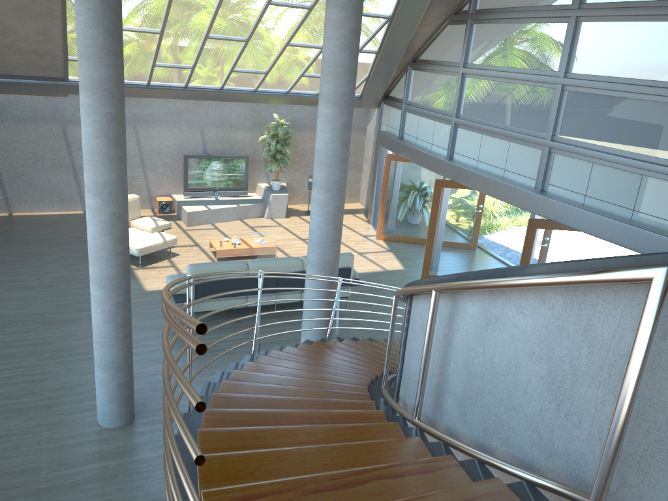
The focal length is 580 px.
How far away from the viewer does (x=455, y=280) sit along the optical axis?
2638 millimetres

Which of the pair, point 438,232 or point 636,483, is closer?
point 636,483

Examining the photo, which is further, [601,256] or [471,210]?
[471,210]

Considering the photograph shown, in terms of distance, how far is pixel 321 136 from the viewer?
6152 millimetres

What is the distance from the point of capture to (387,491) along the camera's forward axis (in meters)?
2.05

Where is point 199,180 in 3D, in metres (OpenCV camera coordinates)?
(-3.22, -1.68, 13.88)

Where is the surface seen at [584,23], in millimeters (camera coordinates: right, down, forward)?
(3390, -3063, 7818)

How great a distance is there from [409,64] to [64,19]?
22.3 ft

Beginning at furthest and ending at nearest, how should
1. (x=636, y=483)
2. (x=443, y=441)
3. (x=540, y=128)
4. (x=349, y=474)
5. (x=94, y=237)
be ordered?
(x=540, y=128)
(x=94, y=237)
(x=443, y=441)
(x=349, y=474)
(x=636, y=483)

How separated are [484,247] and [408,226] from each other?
8.59 ft

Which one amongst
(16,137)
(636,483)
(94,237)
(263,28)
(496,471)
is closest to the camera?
(636,483)

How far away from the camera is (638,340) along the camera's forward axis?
1551 mm

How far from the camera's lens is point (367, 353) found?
632cm

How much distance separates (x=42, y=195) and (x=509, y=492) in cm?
1328

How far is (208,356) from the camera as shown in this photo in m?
7.71

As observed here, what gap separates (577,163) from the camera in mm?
8066

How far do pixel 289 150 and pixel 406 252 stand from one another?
379cm

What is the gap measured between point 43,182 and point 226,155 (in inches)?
161

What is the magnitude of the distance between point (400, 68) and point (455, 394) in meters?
11.1

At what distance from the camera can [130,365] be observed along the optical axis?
6085 mm

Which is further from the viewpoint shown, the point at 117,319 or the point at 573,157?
the point at 573,157

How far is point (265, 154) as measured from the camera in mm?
13996

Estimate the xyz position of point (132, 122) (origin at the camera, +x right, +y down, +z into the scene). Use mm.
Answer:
(-4609, -2926, 13205)
